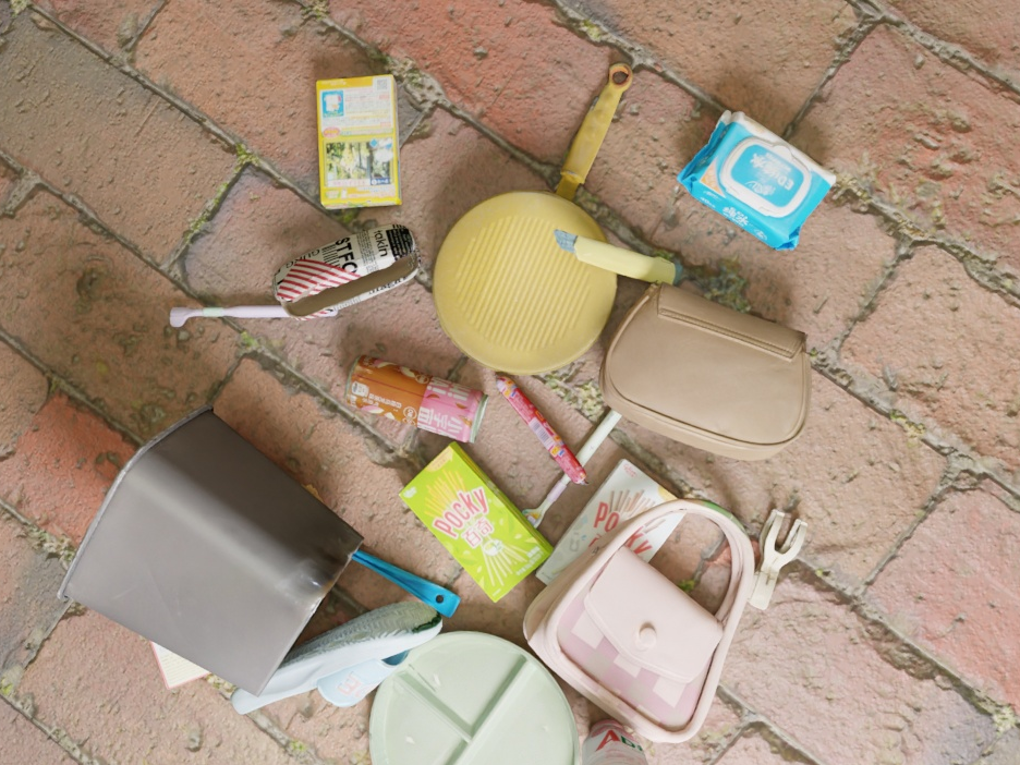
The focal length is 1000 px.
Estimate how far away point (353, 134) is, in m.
1.085
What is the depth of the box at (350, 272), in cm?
109.3
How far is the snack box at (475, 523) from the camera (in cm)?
106.1
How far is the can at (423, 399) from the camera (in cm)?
106.9
